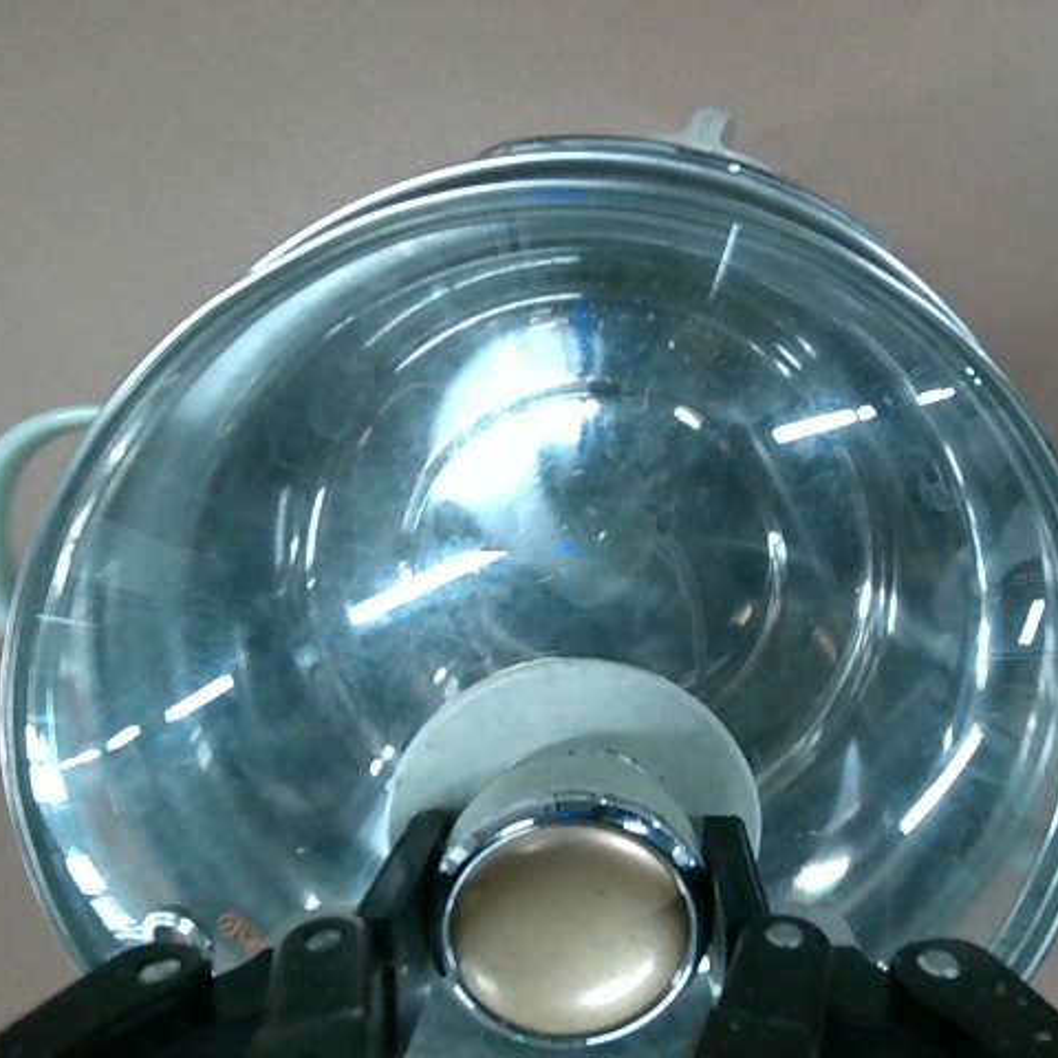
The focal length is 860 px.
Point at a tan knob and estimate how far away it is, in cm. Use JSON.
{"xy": [569, 920], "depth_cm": 13.7}
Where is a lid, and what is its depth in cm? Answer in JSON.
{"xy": [580, 397], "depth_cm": 23.4}
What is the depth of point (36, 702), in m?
0.192
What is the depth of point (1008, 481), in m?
0.190
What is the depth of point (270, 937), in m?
0.211
